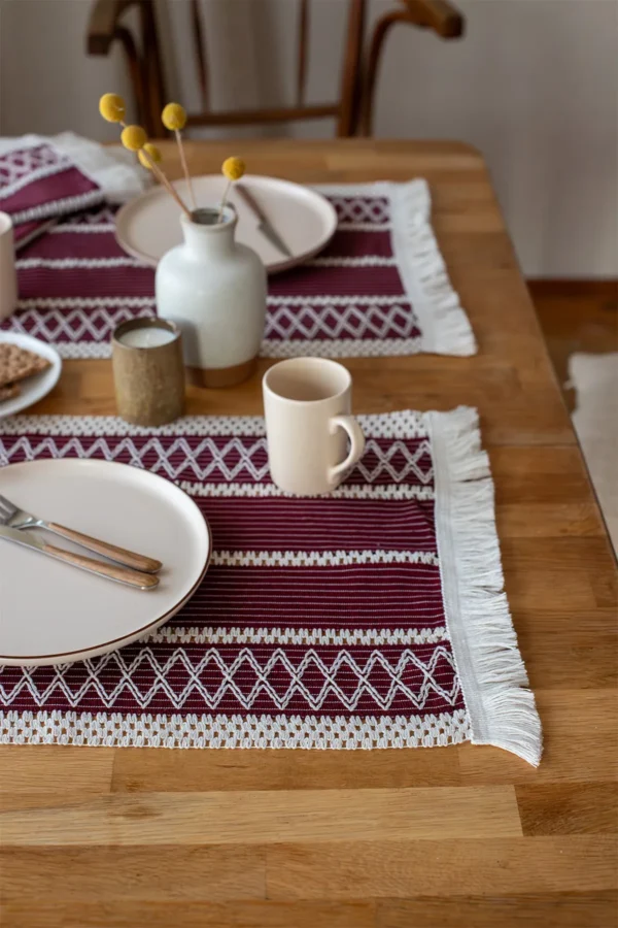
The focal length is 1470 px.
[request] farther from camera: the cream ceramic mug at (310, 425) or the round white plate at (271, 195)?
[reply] round white plate
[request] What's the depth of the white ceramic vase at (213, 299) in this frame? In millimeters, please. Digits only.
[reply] 1407
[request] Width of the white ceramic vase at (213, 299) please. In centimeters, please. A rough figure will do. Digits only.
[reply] 10
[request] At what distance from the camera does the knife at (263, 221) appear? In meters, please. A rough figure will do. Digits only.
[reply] 1.75
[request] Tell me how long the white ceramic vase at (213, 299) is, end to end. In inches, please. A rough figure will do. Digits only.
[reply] 7
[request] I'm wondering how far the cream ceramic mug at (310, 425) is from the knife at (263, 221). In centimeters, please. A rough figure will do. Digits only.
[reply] 52
